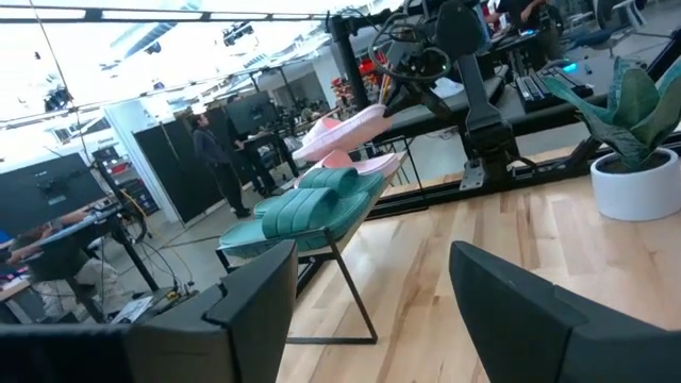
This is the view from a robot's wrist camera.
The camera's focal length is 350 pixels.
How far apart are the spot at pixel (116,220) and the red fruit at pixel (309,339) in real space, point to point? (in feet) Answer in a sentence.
The camera can't see the red fruit from here.
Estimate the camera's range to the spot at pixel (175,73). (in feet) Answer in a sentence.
The camera is 15.1ft from the spot at pixel (175,73).
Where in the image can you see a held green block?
I can't find the held green block in this picture.
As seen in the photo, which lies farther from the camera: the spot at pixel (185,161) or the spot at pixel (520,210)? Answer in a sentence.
The spot at pixel (185,161) is the more distant one.
